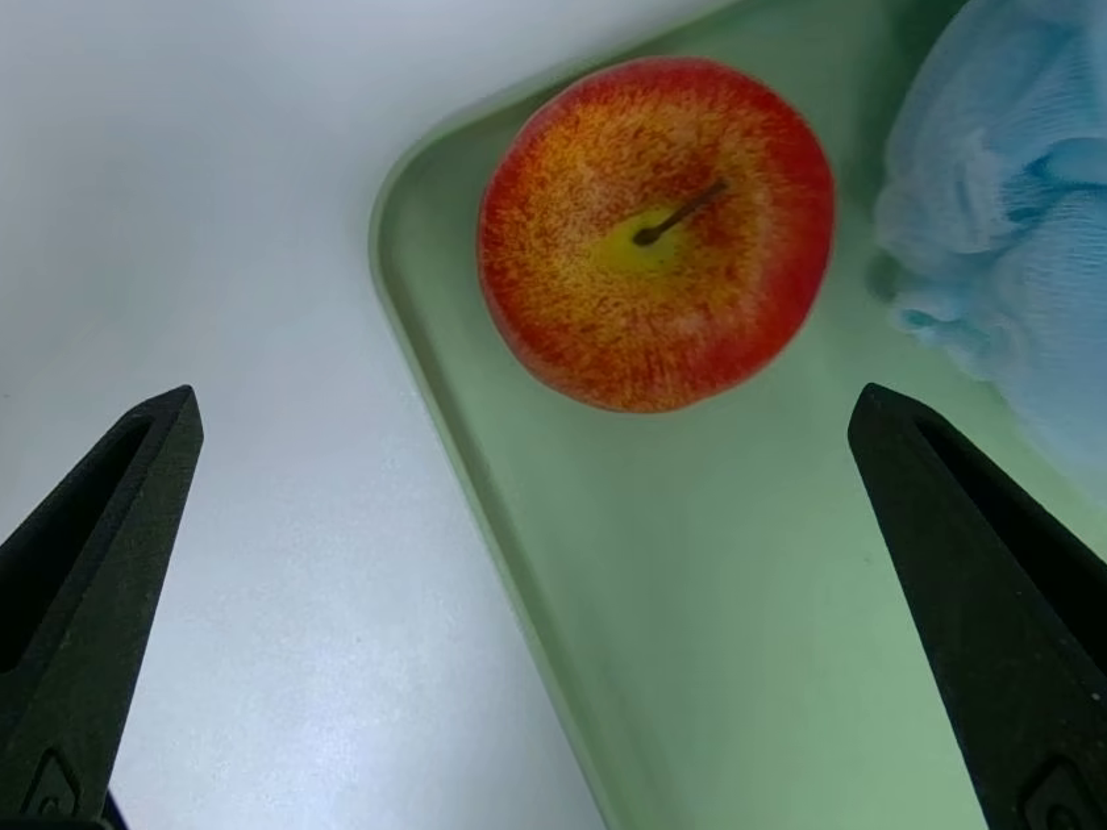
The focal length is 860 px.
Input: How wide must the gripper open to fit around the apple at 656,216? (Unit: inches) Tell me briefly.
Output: The apple at 656,216 measures 2.8 in across.
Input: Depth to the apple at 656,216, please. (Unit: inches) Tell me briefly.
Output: In this image, the depth of the apple at 656,216 is roughly 6.8 in.
